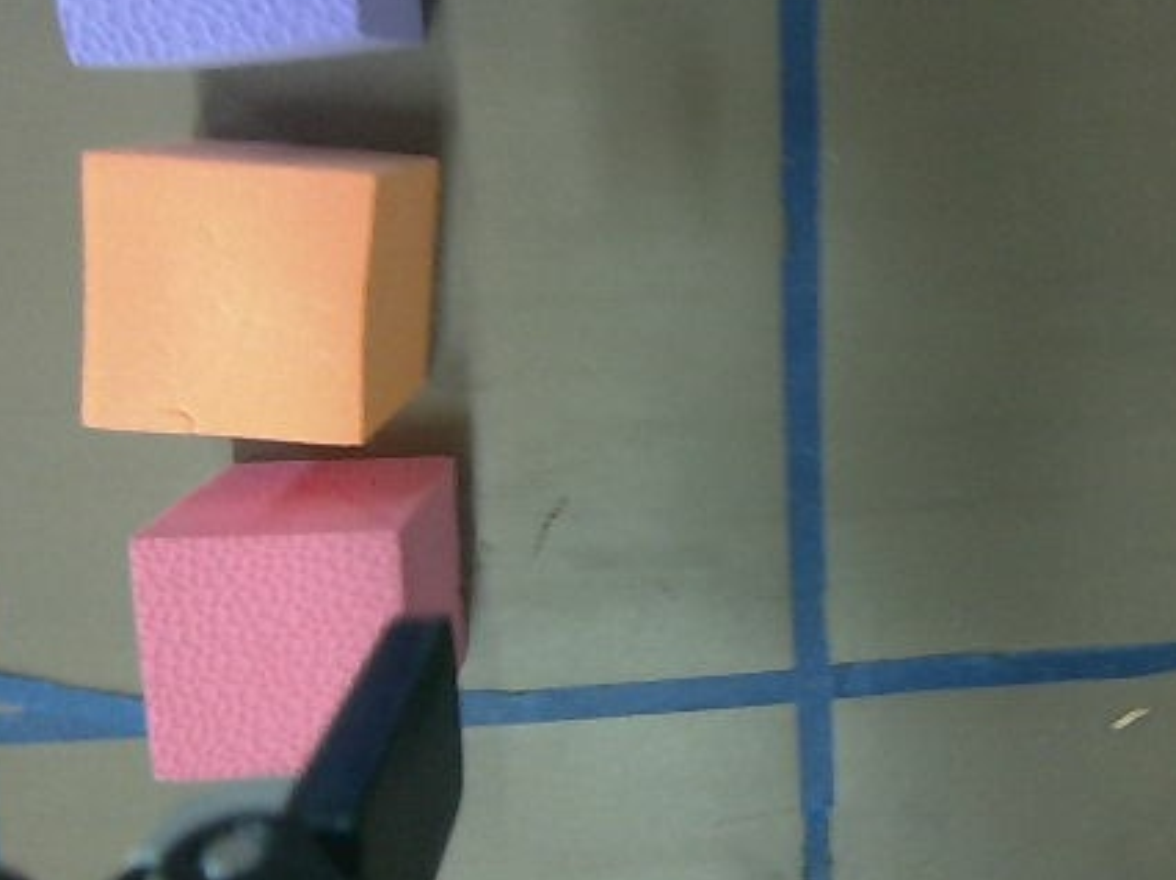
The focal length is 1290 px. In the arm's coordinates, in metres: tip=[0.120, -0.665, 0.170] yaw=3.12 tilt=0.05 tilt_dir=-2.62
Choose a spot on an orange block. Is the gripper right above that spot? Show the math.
Orange block: at (260, 274)
Spot straight below the gripper: (782, 348)
Offset right in the picture ≈ -0.112 m
Offset up in the picture ≈ 0.031 m
Picture right, in the arm's axes = (cos(yaw), sin(yaw)) = (cos(3.12), sin(3.12)) = (-1.000, 0.022)
Picture up, in the arm's axes = (-sin(yaw), cos(yaw)) = (-0.022, -1.000)
Move = offset right × picture right + offset up × picture up = -0.112 × (-1.000, 0.022) + 0.031 × (-0.022, -1.000) = (0.111, -0.033) m
New position = tip + move = (0.120, -0.665) + (0.111, -0.033) = (0.231, -0.698) m
Distance to move = √(0.111² + (-0.033)²) = 0.116 m
Lined up (within 0.02 m)? 0.116 ≥ 0.02, so no
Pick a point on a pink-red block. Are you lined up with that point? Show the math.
Pink-red block: at (271, 577)
Spot straight below the gripper: (782, 348)
Offset right in the picture ≈ -0.118 m
Offset up in the picture ≈ -0.039 m
Picture right, in the arm's axes = (cos(yaw), sin(yaw)) = (cos(3.12), sin(3.12)) = (-1.000, 0.022)
Picture up, in the arm's axes = (-sin(yaw), cos(yaw)) = (-0.022, -1.000)
Move = offset right × picture right + offset up × picture up = -0.118 × (-1.000, 0.022) + (-0.039) × (-0.022, -1.000) = (0.119, 0.036) m
New position = tip + move = (0.120, -0.665) + (0.119, 0.036) = (0.239, -0.629) m
Distance to move = √(0.119² + 0.036²) = 0.124 m
Lined up (within 0.02 m)? 0.124 ≥ 0.02, so no
